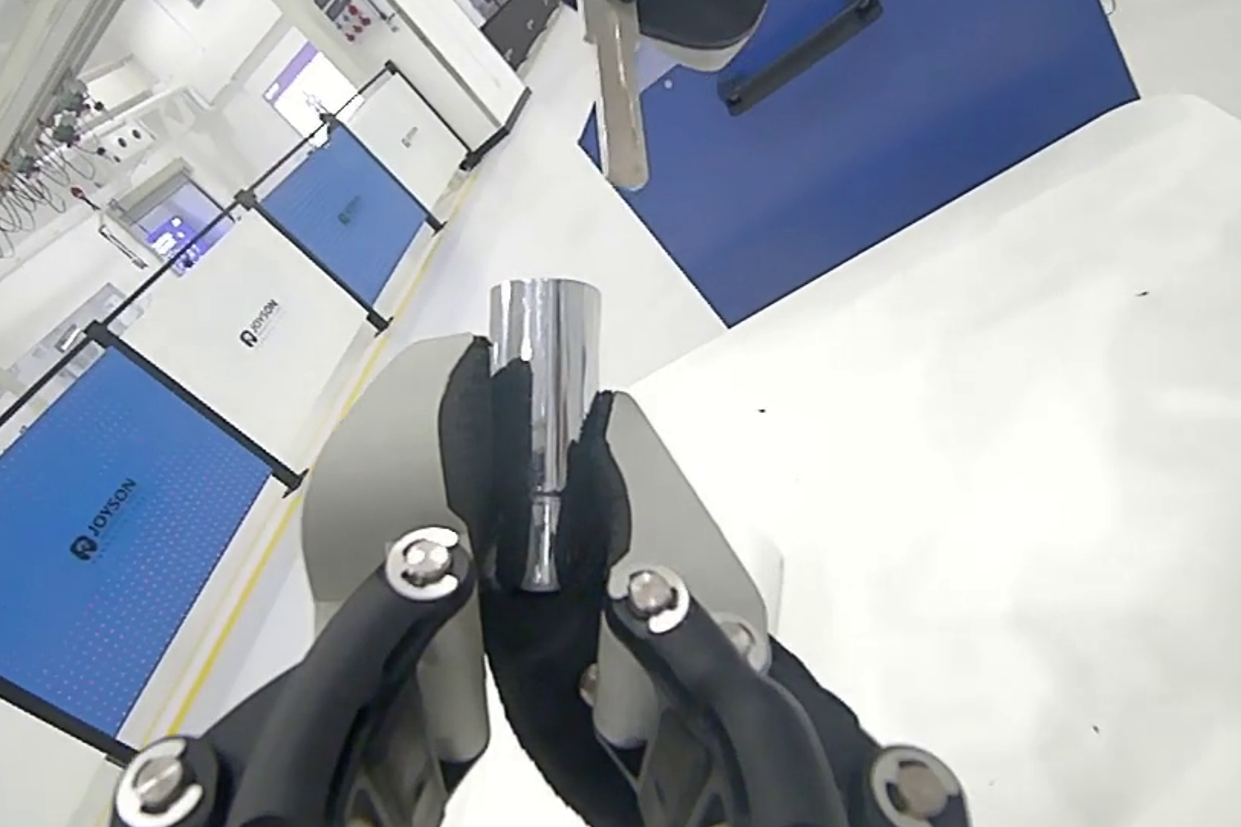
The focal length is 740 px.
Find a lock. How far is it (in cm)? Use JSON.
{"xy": [538, 415], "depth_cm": 12.3}
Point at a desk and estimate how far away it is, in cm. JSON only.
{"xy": [1137, 503], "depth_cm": 33.5}
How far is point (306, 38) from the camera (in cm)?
595.7
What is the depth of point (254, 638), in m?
2.724
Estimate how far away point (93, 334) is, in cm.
328.4
